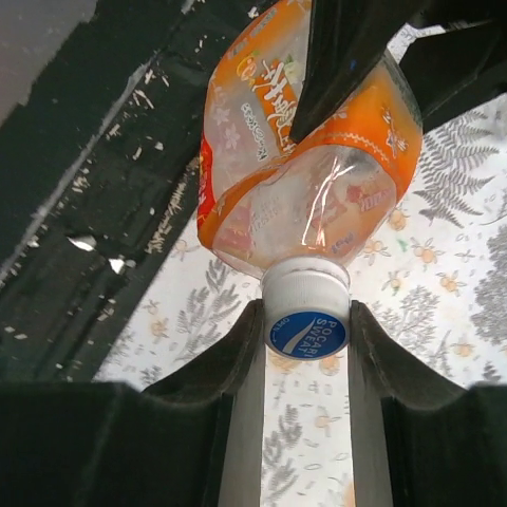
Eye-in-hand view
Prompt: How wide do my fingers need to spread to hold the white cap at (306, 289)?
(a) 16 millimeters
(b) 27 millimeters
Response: b

